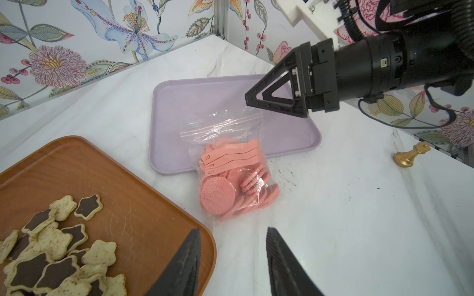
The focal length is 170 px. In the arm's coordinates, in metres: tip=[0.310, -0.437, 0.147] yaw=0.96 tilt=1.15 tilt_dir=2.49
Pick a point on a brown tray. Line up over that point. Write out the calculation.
Brown tray: at (139, 220)
Going straight down, the gripper lands at: (224, 263)
Offset right in the picture ≈ -0.112 m
Offset up in the picture ≈ 0.043 m
Picture right, in the arm's axes = (cos(yaw), sin(yaw)) = (cos(0.96), sin(0.96)) = (0.574, 0.819)
Picture up, in the arm's axes = (-sin(yaw), cos(yaw)) = (-0.819, 0.574)
Move = offset right · picture right + offset up · picture up = -0.112 · (0.574, 0.819) + 0.043 · (-0.819, 0.574) = (-0.100, -0.067) m
Goal = tip + move = (0.310, -0.437) + (-0.100, -0.067) = (0.210, -0.504) m
Distance to move = √((-0.100)² + (-0.067)²) = 0.120 m
Lined up before moving (within 0.02 m)? 0.120 ≥ 0.02, so no
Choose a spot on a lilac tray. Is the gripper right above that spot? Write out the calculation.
Lilac tray: at (284, 139)
Going straight down, the gripper lands at: (224, 263)
Offset right in the picture ≈ 0.105 m
Offset up in the picture ≈ 0.183 m
Picture right, in the arm's axes = (cos(yaw), sin(yaw)) = (cos(0.96), sin(0.96)) = (0.574, 0.819)
Picture up, in the arm's axes = (-sin(yaw), cos(yaw)) = (-0.819, 0.574)
Move = offset right · picture right + offset up · picture up = 0.105 · (0.574, 0.819) + 0.183 · (-0.819, 0.574) = (-0.090, 0.191) m
Goal = tip + move = (0.310, -0.437) + (-0.090, 0.191) = (0.220, -0.246) m
Distance to move = √((-0.090)² + 0.191²) = 0.211 m
Lined up (within 0.02 m)? 0.211 ≥ 0.02, so no
